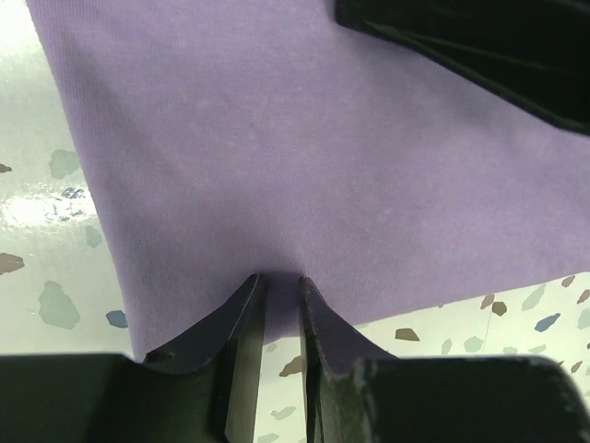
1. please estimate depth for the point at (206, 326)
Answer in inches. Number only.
3.6
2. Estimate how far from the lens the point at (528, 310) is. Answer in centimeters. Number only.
21.8
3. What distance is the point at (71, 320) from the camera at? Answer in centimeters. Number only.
13.7
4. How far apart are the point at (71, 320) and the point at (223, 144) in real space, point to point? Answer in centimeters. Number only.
9.0
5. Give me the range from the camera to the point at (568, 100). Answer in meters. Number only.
0.084
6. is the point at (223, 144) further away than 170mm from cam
no
